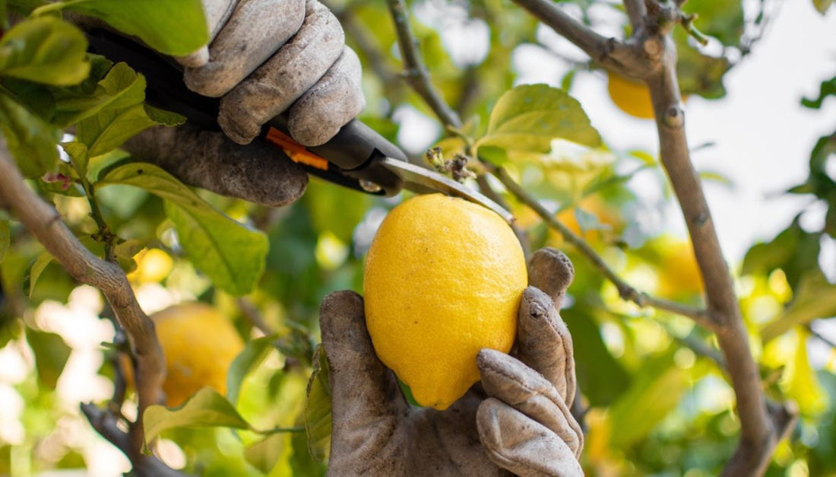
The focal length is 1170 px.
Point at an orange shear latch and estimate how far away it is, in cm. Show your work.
Location: (295, 150)
Edges: (267, 131), (327, 170)
Apparent size = √((327 - 267)² + (170 - 131)²) = 72 px
Physical size ≈ 3.2 cm
Distance from the camera = focal length · physical size / apparent size = 1170 · 3.2 / 72 = 52.0 cm
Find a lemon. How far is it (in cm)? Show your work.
Location: (441, 293)
Edges: (428, 405), (453, 198)
Apparent size = √((453 - 428)² + (405 - 198)²) = 209 px
Physical size ≈ 8.6 cm
Distance from the camera = focal length · physical size / apparent size = 1170 · 8.6 / 209 = 48.1 cm
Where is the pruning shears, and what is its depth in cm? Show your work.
Location: (324, 160)
Edges: (90, 49), (511, 220)
Apparent size = √((511 - 90)² + (220 - 49)²) = 454 px
Physical size ≈ 20.0 cm
Distance from the camera = focal length · physical size / apparent size = 1170 · 20.0 / 454 = 51.5 cm
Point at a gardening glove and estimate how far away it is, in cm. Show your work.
Location: (476, 419)
Edges: (333, 417), (574, 382)
Apparent size = √((574 - 333)² + (417 - 382)²) = 244 px
Physical size ≈ 10.4 cm
Distance from the camera = focal length · physical size / apparent size = 1170 · 10.4 / 244 = 49.9 cm
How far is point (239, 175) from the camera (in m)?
0.519
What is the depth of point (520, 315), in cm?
48.4
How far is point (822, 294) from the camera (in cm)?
74.6
